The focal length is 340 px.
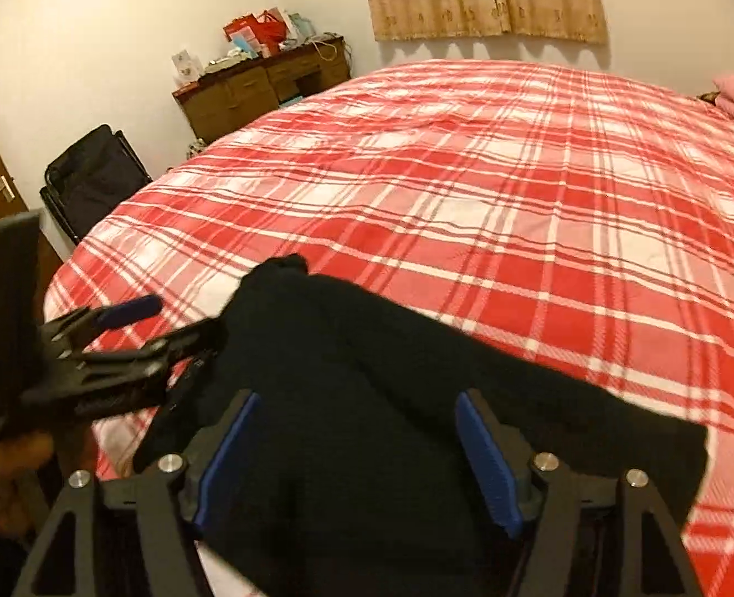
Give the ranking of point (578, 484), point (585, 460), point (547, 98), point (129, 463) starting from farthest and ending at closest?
point (547, 98) → point (129, 463) → point (585, 460) → point (578, 484)

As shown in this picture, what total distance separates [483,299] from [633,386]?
11.0 centimetres

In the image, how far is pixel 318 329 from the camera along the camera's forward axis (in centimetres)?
18.0

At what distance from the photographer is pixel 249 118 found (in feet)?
5.570

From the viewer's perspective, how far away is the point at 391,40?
1918 mm

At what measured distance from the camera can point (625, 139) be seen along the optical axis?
0.345 meters

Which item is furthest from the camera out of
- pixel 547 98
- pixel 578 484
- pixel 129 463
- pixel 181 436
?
pixel 547 98

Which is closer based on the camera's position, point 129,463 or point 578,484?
point 578,484

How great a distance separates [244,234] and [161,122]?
2.121 metres

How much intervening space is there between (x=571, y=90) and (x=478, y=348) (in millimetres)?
811

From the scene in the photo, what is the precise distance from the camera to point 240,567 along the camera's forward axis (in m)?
0.112

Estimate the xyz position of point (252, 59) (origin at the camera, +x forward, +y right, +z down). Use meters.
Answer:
(1.613, -0.687, -1.474)

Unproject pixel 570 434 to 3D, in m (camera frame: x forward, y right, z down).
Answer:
(0.119, 0.089, 0.058)

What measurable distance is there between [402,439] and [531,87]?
808mm

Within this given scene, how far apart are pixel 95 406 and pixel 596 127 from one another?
0.641 meters

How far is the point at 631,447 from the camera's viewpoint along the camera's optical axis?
10.5 centimetres

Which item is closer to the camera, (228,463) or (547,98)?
(228,463)

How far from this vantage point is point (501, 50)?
1598 mm

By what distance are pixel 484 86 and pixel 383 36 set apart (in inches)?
71.71

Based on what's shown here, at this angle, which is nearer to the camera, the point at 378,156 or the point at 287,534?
the point at 287,534

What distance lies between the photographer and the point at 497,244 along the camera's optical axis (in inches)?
9.60

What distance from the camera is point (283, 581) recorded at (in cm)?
10.5

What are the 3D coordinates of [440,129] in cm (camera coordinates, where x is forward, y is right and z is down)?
(44.4, 10.8, -24.7)
